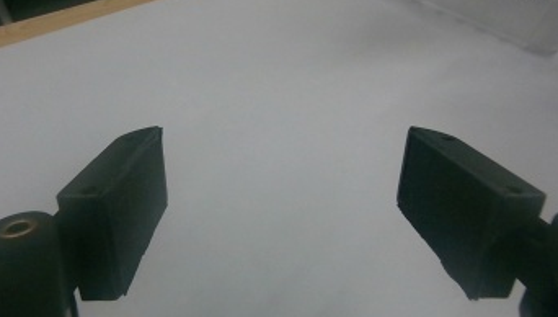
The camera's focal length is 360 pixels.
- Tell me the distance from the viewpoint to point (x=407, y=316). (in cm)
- The camera is 18.2 cm from point (x=407, y=316).
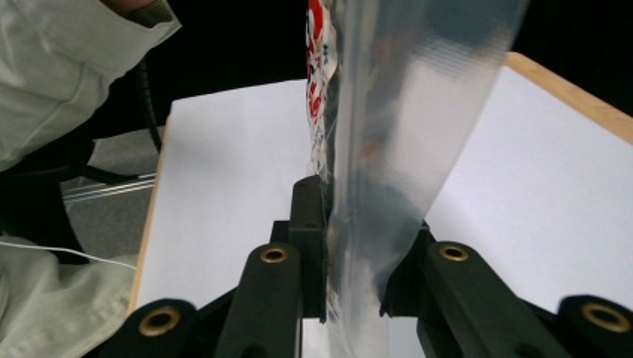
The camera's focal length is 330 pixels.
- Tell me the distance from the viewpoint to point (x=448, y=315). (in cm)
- The camera is 6.0 cm from point (x=448, y=315).
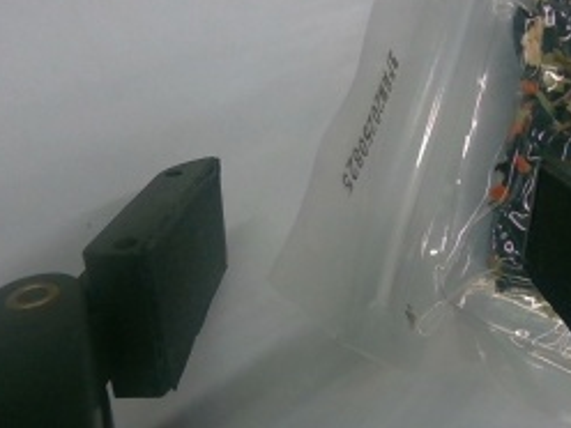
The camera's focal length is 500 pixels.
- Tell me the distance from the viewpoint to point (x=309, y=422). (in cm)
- The camera is 10.0 cm from point (x=309, y=422).
